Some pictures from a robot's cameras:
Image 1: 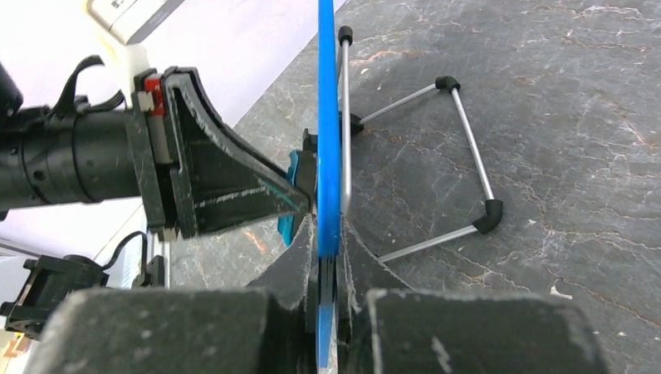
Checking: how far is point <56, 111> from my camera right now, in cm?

20.5cm

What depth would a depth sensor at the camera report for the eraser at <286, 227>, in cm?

26.7cm

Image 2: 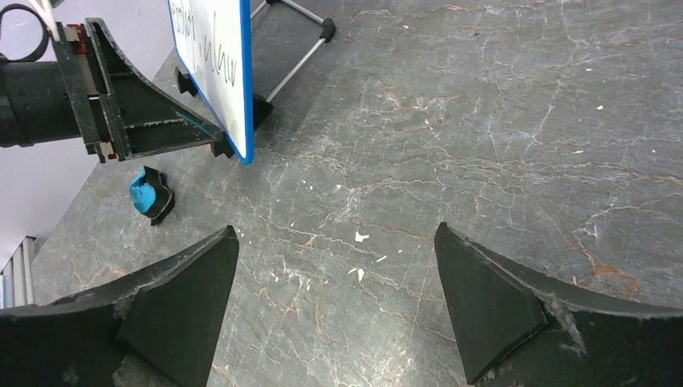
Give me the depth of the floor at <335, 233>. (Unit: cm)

24.8cm

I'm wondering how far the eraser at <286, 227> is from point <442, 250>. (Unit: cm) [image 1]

11.3cm

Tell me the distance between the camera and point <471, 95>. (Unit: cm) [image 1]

30.2cm

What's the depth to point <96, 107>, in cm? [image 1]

21.5cm

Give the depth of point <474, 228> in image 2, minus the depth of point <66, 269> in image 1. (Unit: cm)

-20.4cm

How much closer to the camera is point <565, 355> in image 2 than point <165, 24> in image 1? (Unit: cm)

48.5cm

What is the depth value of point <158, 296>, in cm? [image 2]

8.2cm

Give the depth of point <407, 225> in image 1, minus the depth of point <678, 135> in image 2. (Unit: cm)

12.3cm

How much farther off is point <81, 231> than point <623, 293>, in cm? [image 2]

33.9cm

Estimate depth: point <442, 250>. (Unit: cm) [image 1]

25.5cm

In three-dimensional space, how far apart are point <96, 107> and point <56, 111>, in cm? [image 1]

2.0cm

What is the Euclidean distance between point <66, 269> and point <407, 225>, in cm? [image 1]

37.8cm

